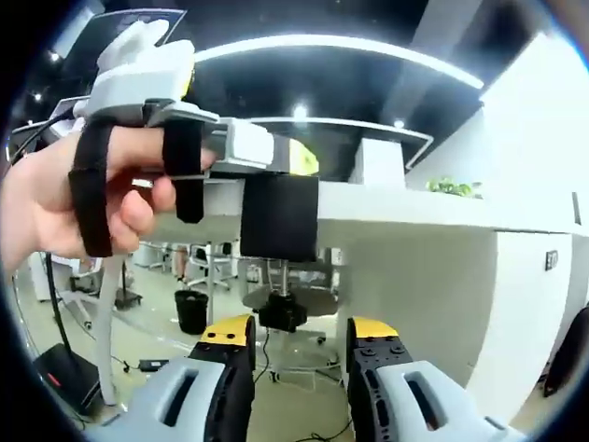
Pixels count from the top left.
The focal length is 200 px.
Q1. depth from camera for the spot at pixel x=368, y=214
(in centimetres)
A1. That's 12.0 centimetres.

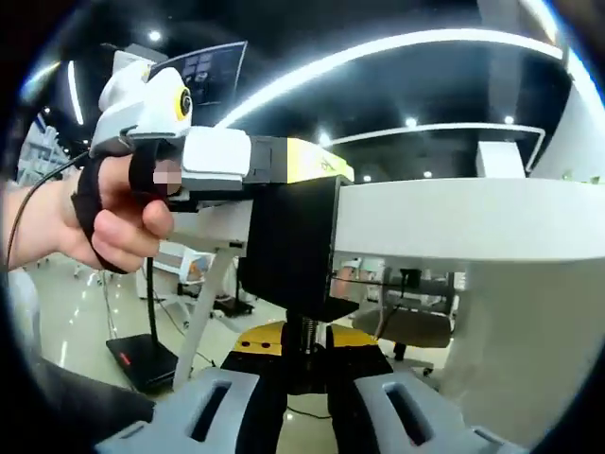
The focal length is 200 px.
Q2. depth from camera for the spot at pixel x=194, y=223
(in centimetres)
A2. That's 16.4 centimetres.

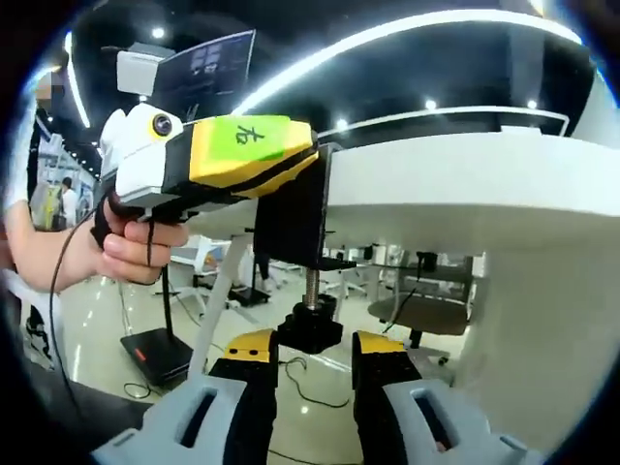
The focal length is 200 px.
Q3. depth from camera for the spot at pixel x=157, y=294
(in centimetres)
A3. That's 142.7 centimetres.

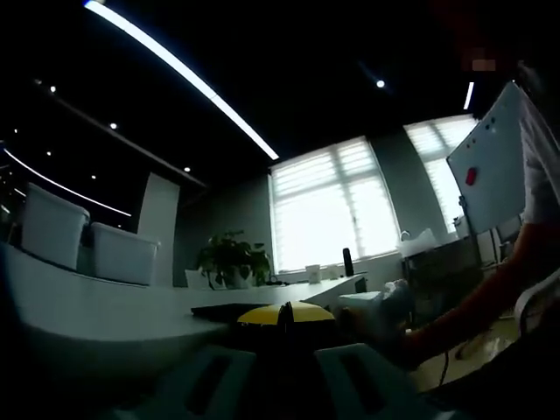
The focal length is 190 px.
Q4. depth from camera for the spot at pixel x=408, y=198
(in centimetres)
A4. That's 202.9 centimetres.

